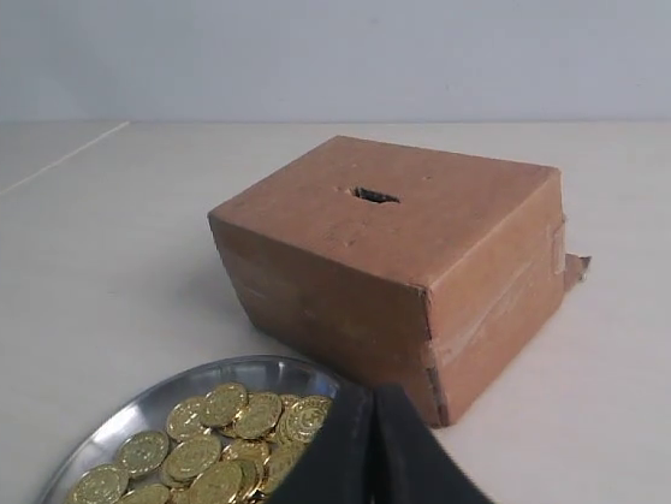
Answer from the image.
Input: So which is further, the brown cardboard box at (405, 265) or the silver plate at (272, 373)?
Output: The silver plate
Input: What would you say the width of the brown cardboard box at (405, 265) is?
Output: 21.1 centimetres
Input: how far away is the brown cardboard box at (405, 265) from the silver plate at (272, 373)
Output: 14.6 centimetres
